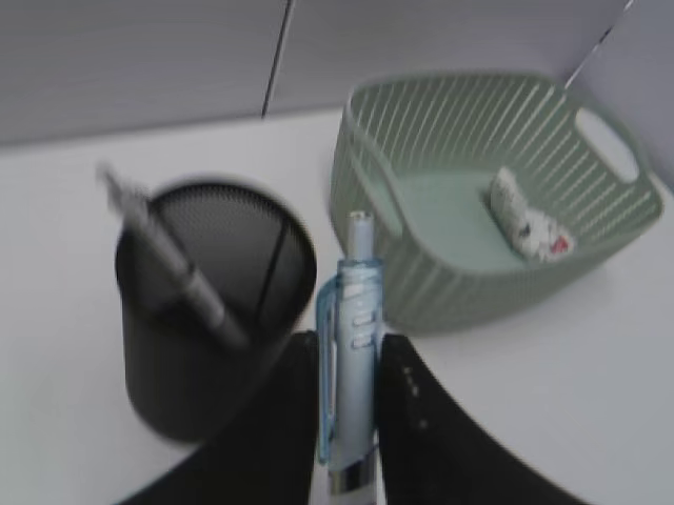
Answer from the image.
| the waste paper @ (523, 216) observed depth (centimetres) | 44.4 |
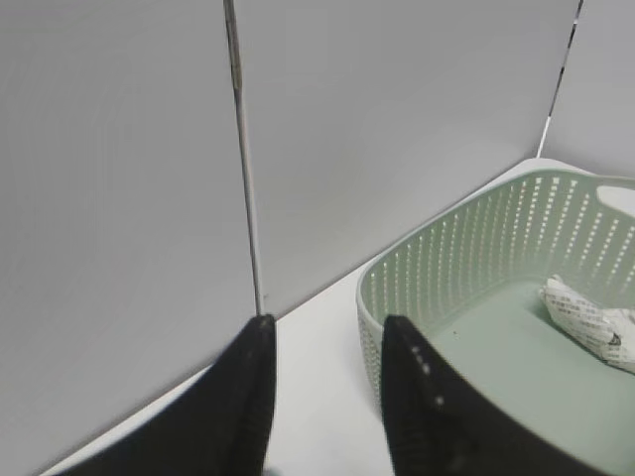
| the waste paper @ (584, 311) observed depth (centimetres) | 40.3 |
